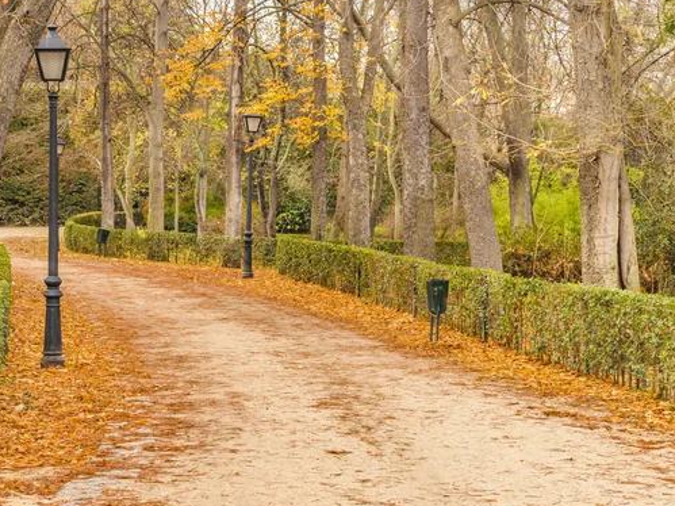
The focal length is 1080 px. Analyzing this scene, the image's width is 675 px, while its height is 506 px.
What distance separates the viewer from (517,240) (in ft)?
94.3

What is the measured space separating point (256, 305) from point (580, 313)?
9731 mm

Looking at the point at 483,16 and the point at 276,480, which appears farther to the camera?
the point at 483,16

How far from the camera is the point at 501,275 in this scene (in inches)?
645

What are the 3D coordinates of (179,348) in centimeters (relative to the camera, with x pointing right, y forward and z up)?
(-240, 1632, -144)

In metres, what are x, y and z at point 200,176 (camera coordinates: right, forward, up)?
(-5.79, 45.65, 3.24)

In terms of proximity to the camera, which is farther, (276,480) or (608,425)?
(608,425)

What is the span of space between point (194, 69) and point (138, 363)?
13.1 meters

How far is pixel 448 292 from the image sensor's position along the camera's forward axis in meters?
18.0

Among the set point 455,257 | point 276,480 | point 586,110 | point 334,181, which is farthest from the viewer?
point 334,181

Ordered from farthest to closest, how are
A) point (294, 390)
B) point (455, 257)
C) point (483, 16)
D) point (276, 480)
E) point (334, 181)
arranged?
1. point (334, 181)
2. point (455, 257)
3. point (483, 16)
4. point (294, 390)
5. point (276, 480)

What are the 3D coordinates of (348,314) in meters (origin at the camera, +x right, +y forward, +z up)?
(0.21, 20.84, -1.19)

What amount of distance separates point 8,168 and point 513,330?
4459cm

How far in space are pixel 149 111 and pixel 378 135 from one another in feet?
32.4

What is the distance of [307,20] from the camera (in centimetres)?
2876

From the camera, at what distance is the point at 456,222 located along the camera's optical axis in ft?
138

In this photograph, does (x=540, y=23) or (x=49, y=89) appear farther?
(x=540, y=23)

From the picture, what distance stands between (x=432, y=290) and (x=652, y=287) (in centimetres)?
835

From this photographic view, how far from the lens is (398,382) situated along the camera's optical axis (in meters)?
13.4

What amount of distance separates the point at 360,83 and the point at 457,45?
18.4m

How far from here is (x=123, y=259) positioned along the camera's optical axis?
3599cm

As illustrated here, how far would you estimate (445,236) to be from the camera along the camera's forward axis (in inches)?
1671

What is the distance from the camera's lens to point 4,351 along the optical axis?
1426cm
